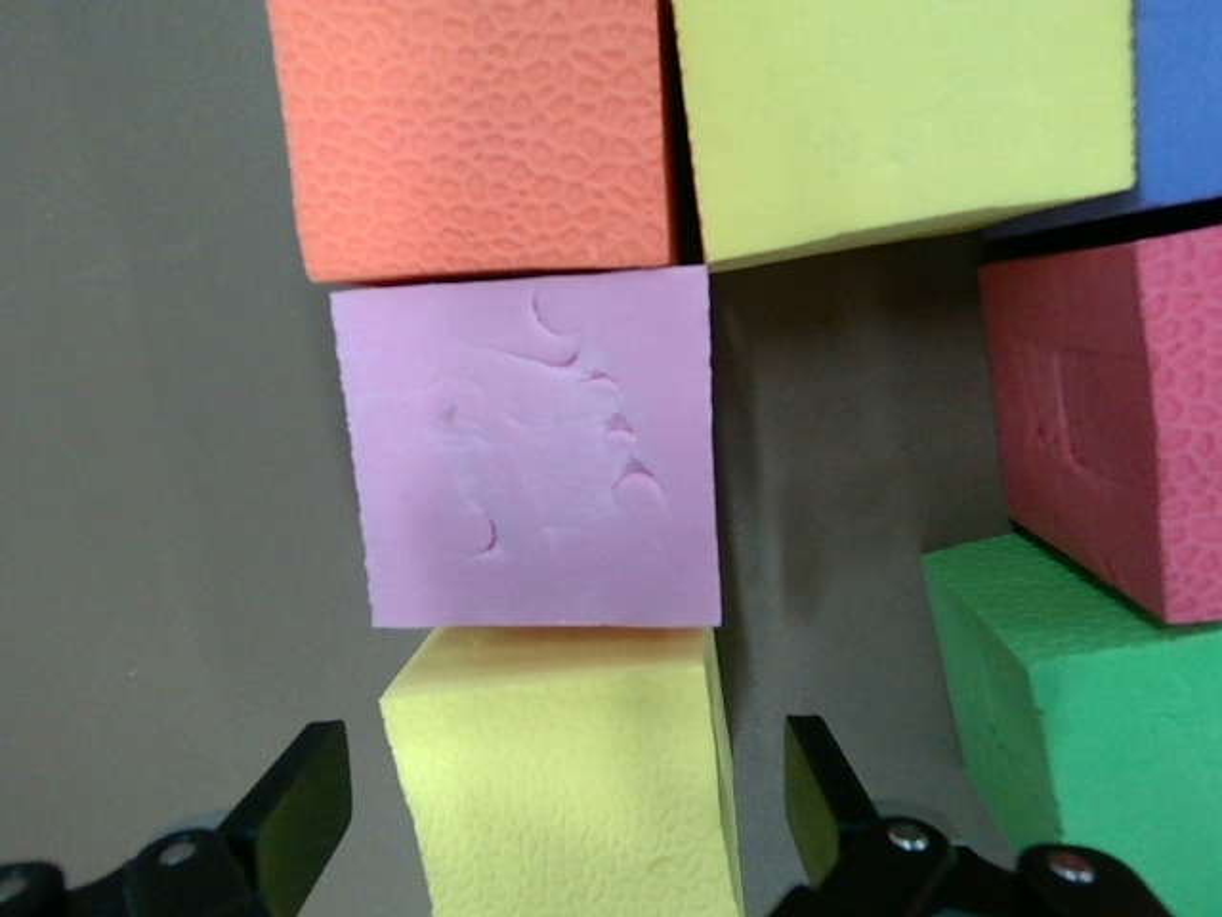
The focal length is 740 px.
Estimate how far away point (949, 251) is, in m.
0.163
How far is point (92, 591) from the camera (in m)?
0.205
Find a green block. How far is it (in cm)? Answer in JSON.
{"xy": [1089, 702], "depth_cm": 11.9}
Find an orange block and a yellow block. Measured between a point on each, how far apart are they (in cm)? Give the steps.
Orange block: at (468, 134), depth ≈ 11.1 cm
Yellow block: at (854, 123), depth ≈ 10.6 cm
Gap in the image plane ≈ 5.7 cm
Depth gap = 11.1 − 10.6 = 0.5 cm
Straight-line distance = √(gap in the image plane² + depth gap²) = √(5.7² + 0.5²) = 5.7 cm
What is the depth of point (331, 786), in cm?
13.9
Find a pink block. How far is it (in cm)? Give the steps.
Location: (531, 415)
Opposite edges: (353, 459), (710, 446)
Size in pixels = √((710 − 353)² + (459 − 446)²) = 357 px
Real size ≈ 6.0 cm
Distance = focal length × real size ÷ size in pixels = 740 × 6.0 ÷ 357 = 12.4 cm
